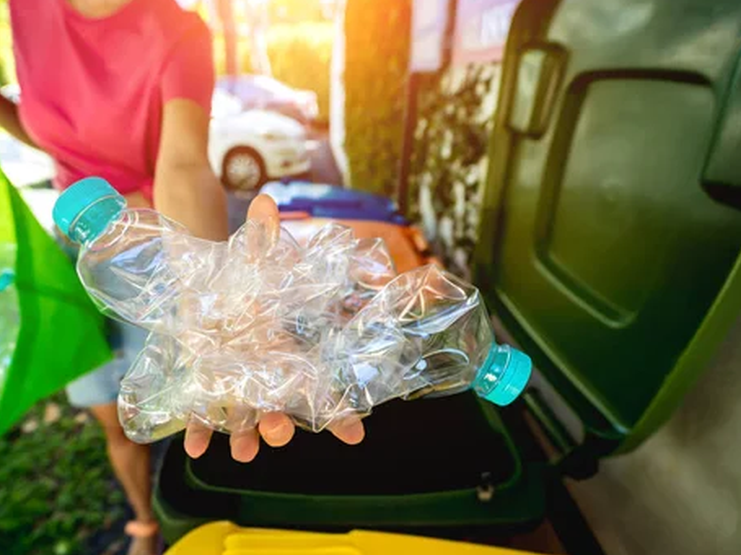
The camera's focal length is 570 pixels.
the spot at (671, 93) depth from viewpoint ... 0.27 m
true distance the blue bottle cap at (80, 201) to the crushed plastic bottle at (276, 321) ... 0.11 m
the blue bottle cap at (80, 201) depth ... 0.25 m
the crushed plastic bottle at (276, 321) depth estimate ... 0.29 m
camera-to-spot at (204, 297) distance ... 0.29 m
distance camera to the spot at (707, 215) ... 0.25 m
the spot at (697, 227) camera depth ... 0.26 m
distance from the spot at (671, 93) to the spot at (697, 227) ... 0.07 m
